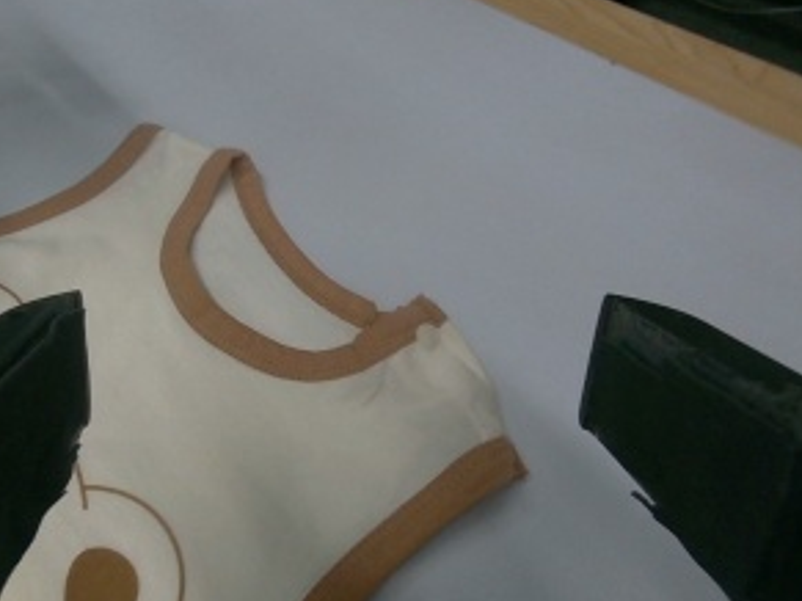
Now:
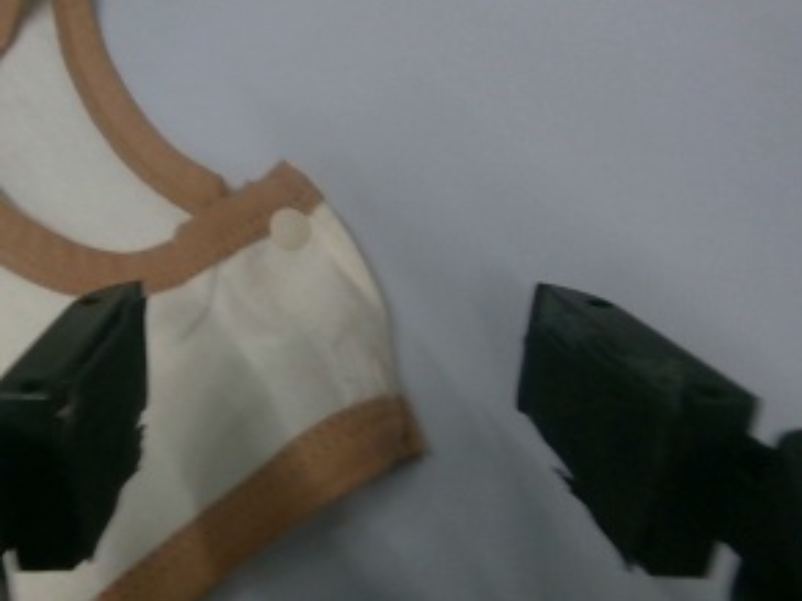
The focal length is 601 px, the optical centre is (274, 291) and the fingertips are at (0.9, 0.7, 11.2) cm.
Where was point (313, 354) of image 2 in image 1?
[457, 412]
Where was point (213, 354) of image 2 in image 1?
[389, 414]
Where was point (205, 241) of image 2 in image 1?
[376, 344]
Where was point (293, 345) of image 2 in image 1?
[443, 407]
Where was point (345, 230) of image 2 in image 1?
[461, 338]
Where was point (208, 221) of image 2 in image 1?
[375, 332]
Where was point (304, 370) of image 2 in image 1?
[452, 422]
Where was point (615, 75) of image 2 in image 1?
[621, 236]
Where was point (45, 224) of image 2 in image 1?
[260, 333]
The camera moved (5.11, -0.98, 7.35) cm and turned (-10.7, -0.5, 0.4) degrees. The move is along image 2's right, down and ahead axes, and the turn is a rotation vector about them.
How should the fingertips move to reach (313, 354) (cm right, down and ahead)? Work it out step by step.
Match in image 1: (457, 412)
Lens distortion: small
With the camera's turn undone = (457, 412) rotated by (10.7, 0.5, -0.4) degrees = (460, 297)
Disparity in x = 460 − 313 = 147 px
Pixels from centre = 460 − 274 = 186 px
Depth = (focal length × move right − pixels from centre × move ahead) / disparity = (601 × 5.11 − 186 × 7.35) / 147 = (3071.11 − 1367.1) / 147 = 1704.01 / 147 = 11.6 cm
Right of the camera = (x − centre x) × depth / focal length = (313 − 274) × 11.6 / 601 = 0.8 cm
Down from the camera = (y − centre y) × depth / focal length = (354 − 291) × 11.6 / 601 = 1.2 cm
From the fingertips = (right, down, depth) − fingertips = (0.8, 1.2, 11.6) − (0.9, 0.7, 11.2) = (-0.1, 0.5, 0.4) cm
Between the fingers? yes
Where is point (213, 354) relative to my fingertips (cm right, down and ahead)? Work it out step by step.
Match in image 1: (389, 414)
Lens distortion: small
With the camera's turn undone = (389, 414) rotated by (10.7, 0.5, -0.4) degrees = (393, 299)
Disparity in x = 393 − 213 = 180 px
Pixels from centre = 393 − 274 = 119 px
Depth = (focal length × move right − pixels from centre × move ahead) / disparity = (601 × 5.11 − 119 × 7.35) / 180 = (3071.11 − 874.65) / 180 = 2196.46 / 180 = 12.2 cm
Right of the camera = (x − centre x) × depth / focal length = (213 − 274) × 12.2 / 601 = -1.2 cm
Down from the camera = (y − centre y) × depth / focal length = (354 − 291) × 12.2 / 601 = 1.3 cm
From the fingertips = (right, down, depth) − fingertips = (-1.2, 1.3, 12.2) − (0.9, 0.7, 11.2) = (-2.1, 0.6, 1.0) cm
Between the fingers? maybe
